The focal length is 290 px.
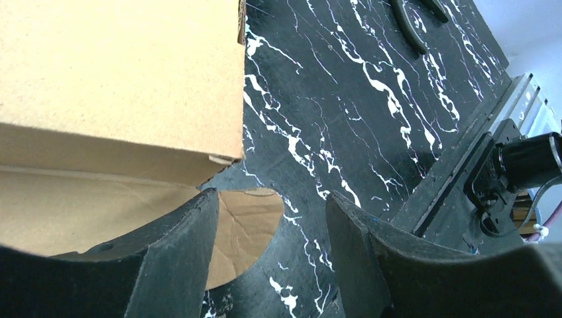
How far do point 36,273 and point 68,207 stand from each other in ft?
0.39

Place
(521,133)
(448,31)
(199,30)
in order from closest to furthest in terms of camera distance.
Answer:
(199,30) → (448,31) → (521,133)

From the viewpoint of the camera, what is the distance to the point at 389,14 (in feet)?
1.14

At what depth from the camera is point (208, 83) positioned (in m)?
0.13

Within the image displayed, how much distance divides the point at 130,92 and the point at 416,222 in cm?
26.8

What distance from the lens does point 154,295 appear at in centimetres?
7.1

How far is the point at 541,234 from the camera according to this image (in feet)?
1.27

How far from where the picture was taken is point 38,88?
0.313 feet

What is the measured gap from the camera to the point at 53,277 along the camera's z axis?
0.04 metres

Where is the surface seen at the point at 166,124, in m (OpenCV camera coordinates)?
(-0.044, -0.015, 0.114)

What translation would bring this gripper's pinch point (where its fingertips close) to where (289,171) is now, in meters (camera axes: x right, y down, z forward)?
(0.012, -0.011, 0.065)

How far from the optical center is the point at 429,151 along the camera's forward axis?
314mm

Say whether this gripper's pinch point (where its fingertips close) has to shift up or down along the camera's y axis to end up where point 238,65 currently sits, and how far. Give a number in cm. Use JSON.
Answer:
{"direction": "up", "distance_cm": 6.4}

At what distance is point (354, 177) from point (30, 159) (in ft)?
0.70

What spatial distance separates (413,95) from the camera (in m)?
0.33

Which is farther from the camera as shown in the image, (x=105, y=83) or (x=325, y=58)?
(x=325, y=58)

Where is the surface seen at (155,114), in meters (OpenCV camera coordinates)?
(-0.047, -0.018, 0.113)

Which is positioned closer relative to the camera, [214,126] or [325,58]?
[214,126]

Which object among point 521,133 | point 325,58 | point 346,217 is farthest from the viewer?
point 521,133

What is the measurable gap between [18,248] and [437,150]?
1.182ft

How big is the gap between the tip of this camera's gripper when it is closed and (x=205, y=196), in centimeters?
3.5

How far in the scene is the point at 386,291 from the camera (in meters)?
0.07

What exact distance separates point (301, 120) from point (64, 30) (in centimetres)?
16.4

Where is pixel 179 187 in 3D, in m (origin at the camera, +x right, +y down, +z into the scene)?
(-0.056, 0.015, 0.166)

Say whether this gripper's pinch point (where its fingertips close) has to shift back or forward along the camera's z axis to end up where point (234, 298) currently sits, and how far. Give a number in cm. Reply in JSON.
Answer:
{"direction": "forward", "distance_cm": 2.2}

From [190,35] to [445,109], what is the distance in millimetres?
338
